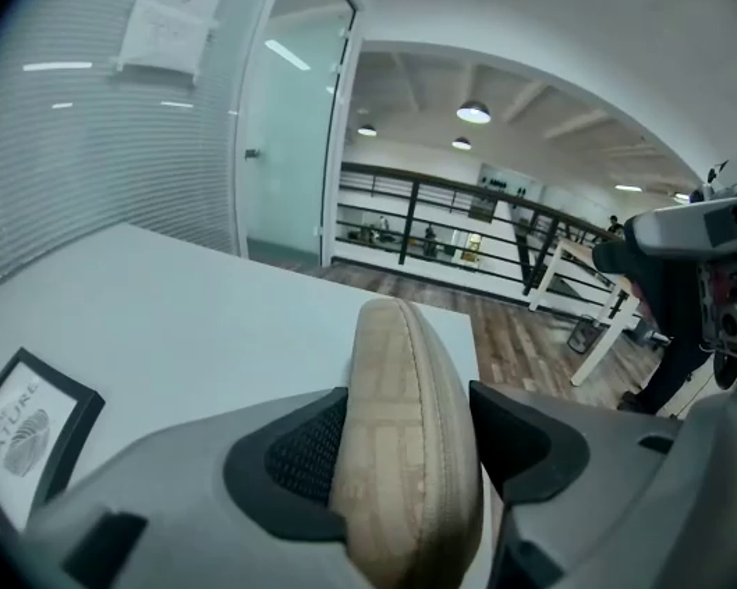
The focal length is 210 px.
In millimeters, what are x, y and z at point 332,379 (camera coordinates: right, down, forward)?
(-30, 68, 165)

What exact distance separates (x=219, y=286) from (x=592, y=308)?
312.0cm

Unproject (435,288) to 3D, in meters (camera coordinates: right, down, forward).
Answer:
(0.623, -0.049, 1.896)

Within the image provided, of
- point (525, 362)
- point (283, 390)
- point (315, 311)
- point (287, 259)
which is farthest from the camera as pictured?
point (287, 259)

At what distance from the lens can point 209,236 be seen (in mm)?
866

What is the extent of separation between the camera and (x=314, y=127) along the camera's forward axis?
4.715 feet

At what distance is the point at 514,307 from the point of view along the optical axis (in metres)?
1.723

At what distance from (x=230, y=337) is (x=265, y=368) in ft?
0.179

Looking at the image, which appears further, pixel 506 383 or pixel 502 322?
pixel 502 322

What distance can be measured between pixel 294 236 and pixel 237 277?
73.07 inches

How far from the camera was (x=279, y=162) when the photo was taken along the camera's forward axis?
1.631 metres

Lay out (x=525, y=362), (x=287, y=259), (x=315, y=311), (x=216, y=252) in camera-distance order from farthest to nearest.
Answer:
(x=287, y=259)
(x=525, y=362)
(x=216, y=252)
(x=315, y=311)

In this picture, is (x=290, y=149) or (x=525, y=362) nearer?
(x=525, y=362)

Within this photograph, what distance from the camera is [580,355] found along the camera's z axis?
3.843ft

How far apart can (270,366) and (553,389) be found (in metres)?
1.517

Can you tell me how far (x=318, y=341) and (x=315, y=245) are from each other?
190.6 centimetres

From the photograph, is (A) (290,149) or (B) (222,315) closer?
(B) (222,315)

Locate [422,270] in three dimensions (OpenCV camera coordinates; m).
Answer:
(0.542, -0.237, 2.046)

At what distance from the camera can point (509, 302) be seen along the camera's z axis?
178.8cm

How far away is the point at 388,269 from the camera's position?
6.731 feet

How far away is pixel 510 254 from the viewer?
207.8cm

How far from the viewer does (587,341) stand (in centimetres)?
114.8

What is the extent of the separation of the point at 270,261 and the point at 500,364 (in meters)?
2.164
